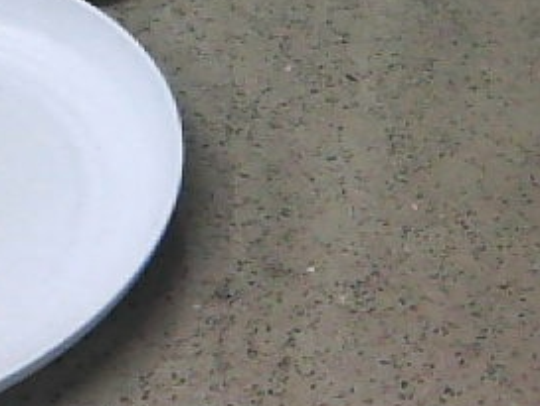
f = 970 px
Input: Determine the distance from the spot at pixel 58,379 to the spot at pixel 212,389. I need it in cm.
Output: 5.0 centimetres.
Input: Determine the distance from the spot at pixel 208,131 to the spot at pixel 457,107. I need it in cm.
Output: 10.9 centimetres.
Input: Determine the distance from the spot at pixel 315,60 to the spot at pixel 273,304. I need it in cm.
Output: 13.7 centimetres.
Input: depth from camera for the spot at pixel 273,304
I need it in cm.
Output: 34.7 centimetres.
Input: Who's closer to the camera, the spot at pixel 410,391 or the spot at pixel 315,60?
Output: The spot at pixel 410,391.
